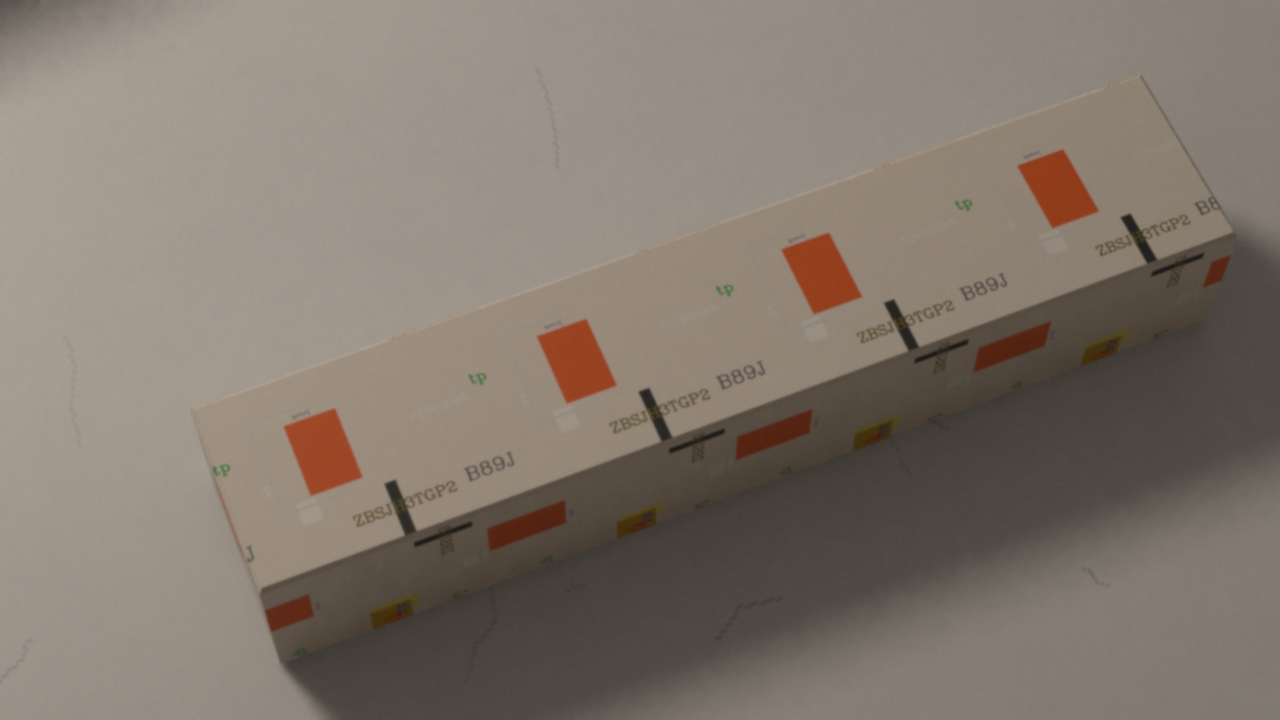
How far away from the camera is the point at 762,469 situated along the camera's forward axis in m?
0.542

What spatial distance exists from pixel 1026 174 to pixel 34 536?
210 millimetres

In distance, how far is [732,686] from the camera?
52.8 centimetres

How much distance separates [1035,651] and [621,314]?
0.104m

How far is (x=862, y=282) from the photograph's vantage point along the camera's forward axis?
0.531 meters

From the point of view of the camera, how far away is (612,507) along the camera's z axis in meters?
0.529

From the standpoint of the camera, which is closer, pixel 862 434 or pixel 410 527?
pixel 410 527

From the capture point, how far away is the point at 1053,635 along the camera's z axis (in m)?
0.533

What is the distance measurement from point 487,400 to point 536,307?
0.022m

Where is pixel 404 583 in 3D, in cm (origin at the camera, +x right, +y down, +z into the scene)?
(-4.5, 4.3, 52.1)

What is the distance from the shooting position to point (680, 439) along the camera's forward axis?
0.515m

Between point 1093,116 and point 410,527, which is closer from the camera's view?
point 410,527

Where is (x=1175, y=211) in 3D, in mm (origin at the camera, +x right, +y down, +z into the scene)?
(106, -29, 539)

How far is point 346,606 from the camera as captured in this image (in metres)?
0.519

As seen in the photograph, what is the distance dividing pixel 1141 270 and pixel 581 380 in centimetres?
11.2

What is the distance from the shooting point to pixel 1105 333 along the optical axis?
0.552 metres

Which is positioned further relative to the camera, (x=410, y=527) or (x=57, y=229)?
(x=57, y=229)

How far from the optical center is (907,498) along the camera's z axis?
548 mm

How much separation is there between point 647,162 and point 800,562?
9.9 cm

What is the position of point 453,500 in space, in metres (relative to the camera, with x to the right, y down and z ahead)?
(-0.035, 0.026, 0.509)

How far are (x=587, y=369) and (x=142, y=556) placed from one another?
0.322 ft
